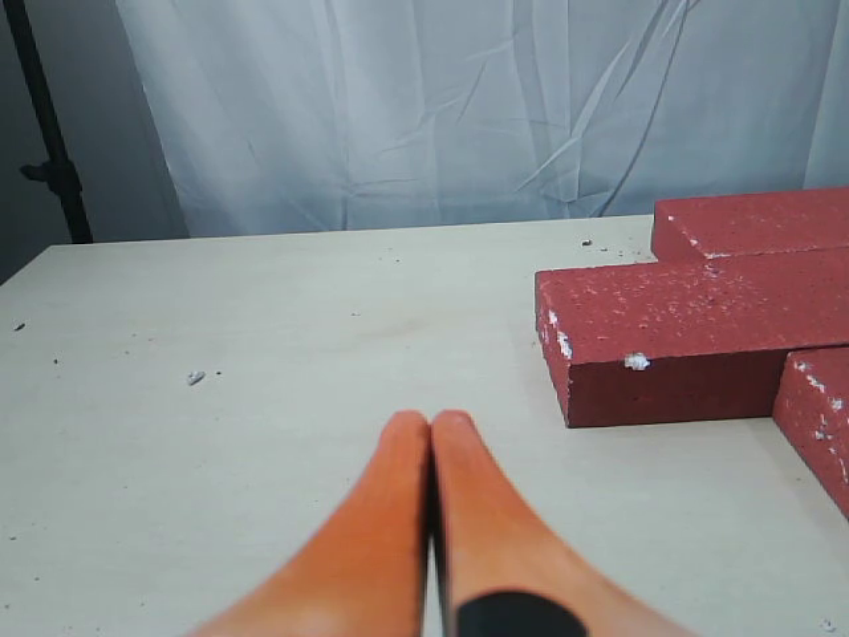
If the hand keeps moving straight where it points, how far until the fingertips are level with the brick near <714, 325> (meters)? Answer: Approx. 0.272 m
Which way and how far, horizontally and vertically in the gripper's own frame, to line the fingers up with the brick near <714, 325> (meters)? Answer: Right 0.179 m, down 0.092 m
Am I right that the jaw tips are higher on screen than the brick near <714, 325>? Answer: No
